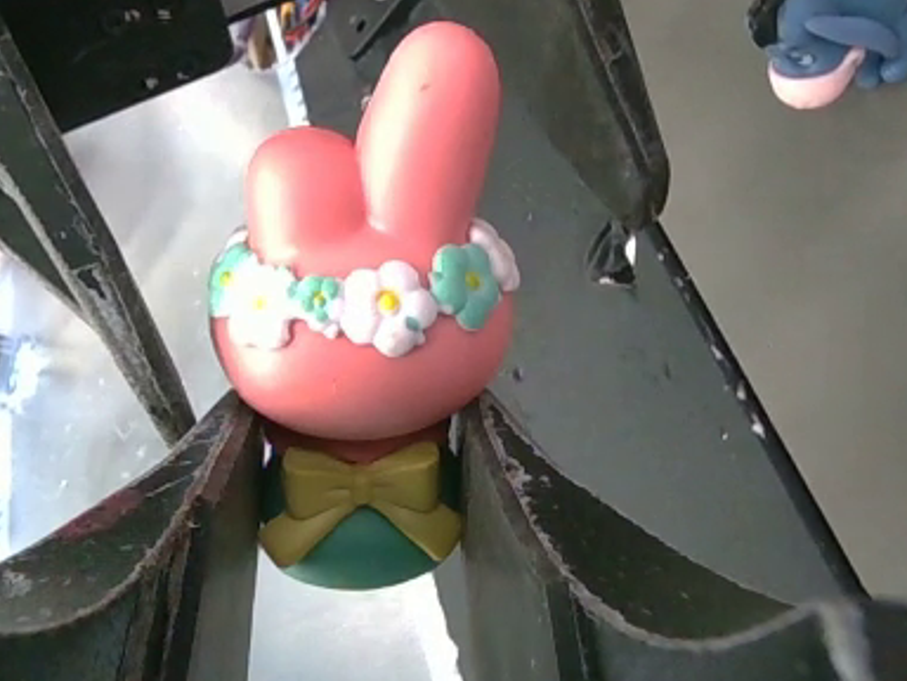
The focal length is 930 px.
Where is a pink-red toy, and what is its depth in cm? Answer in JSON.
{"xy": [360, 294], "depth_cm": 11.5}
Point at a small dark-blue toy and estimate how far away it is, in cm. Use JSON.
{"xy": [844, 13], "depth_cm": 20.3}
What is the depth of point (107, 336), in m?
0.12
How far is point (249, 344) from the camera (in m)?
0.12
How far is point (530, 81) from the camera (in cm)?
16.0
